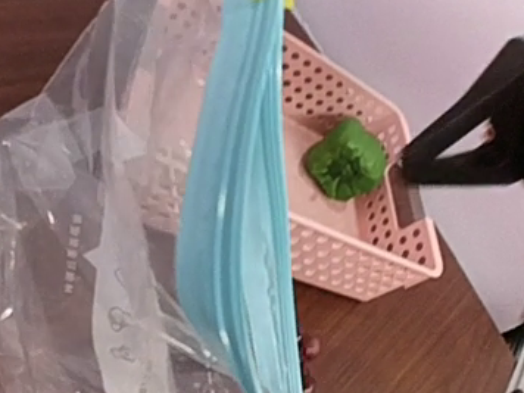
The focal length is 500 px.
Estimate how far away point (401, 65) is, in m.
0.680
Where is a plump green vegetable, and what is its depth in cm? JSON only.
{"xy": [346, 162], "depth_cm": 46.8}
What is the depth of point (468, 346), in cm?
52.7
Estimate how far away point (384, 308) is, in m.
0.469
